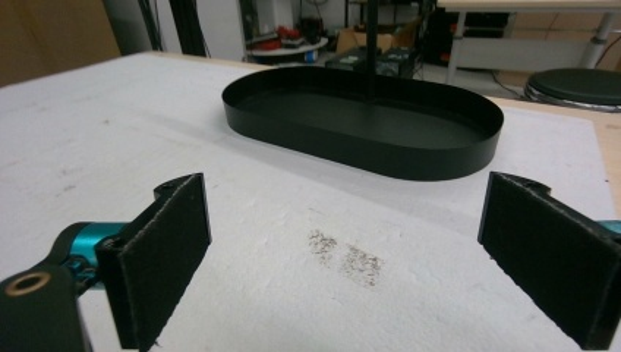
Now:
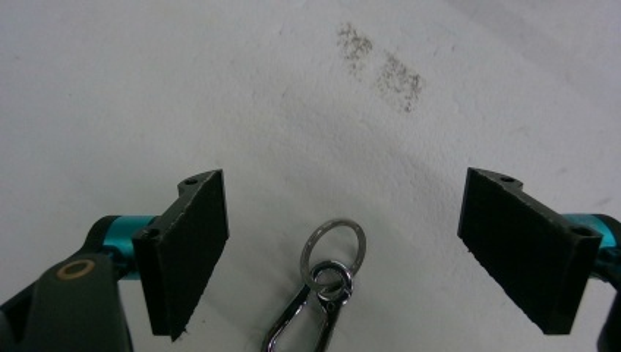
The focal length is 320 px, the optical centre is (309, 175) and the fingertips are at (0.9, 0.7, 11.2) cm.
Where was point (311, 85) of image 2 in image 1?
[290, 276]
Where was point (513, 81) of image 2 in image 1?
[456, 250]
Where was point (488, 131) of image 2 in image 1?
[447, 291]
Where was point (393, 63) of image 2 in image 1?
[354, 252]
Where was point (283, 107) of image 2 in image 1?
[267, 295]
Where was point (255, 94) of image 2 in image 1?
[244, 288]
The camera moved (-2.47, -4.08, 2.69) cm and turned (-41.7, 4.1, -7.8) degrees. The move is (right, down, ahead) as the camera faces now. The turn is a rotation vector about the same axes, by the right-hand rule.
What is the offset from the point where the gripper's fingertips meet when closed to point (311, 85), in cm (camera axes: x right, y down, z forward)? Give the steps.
Same point in image 1: (290, 276)
Lens distortion: small
With the camera's turn undone = (290, 276) rotated by (41.7, -4.1, 7.8) degrees = (267, 26)
Shift in y = 26 - 85 = -59 px
Pixels from centre = 26 - 175 = -149 px
Depth = (focal length * move down - pixels from centre * move ahead) / shift = (320 * (-4.08) - (-149) * 2.69) / (-59) = (-1305.6 - (-400.81)) / (-59) = -904.79 / (-59) = 15.3 cm
Right of the camera = (x - centre x) * depth / focal length = (311 - 309) * 15.3 / 320 = 0.1 cm
Down from the camera = (y - centre y) * depth / focal length = (85 - 175) * 15.3 / 320 = -4.3 cm
From the fingertips = (right, down, depth) - fingertips = (0.1, -4.3, 15.3) - (0.9, 0.7, 11.2) = (-0.8, -5.0, 4.1) cm
Between the fingers? no
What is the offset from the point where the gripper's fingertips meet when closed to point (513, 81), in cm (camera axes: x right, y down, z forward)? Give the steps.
Same point in image 1: (456, 250)
Lens distortion: small
With the camera's turn undone = (456, 250) rotated by (41.7, -4.1, 7.8) degrees = (444, 24)
Shift in x = 444 - 513 = -69 px
Pixels from centre = 444 - 309 = 135 px
Depth = (focal length * move right - pixels from centre * move ahead) / shift = (320 * (-2.47) - 135 * 2.69) / (-69) = (-790.4 - 363.15) / (-69) = -1153.55 / (-69) = 16.7 cm
Right of the camera = (x - centre x) * depth / focal length = (513 - 309) * 16.7 / 320 = 10.6 cm
Down from the camera = (y - centre y) * depth / focal length = (81 - 175) * 16.7 / 320 = -4.9 cm
From the fingertips = (right, down, depth) - fingertips = (10.6, -4.9, 16.7) - (0.9, 0.7, 11.2) = (9.7, -5.6, 5.5) cm
Between the fingers? no
